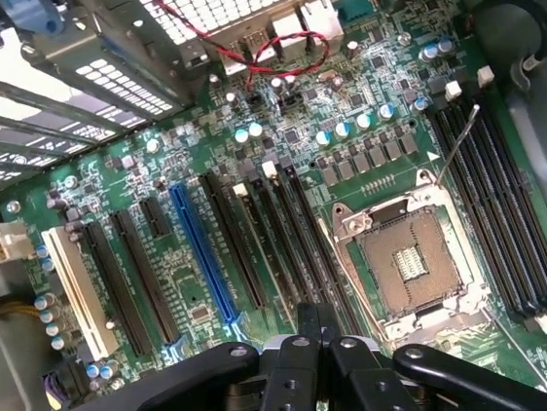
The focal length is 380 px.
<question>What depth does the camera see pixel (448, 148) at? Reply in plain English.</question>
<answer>23.1cm from the camera.</answer>
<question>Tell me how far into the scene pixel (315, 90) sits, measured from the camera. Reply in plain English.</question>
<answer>Depth: 24.0cm.</answer>
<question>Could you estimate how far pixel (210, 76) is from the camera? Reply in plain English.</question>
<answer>Its depth is about 23.1cm.</answer>
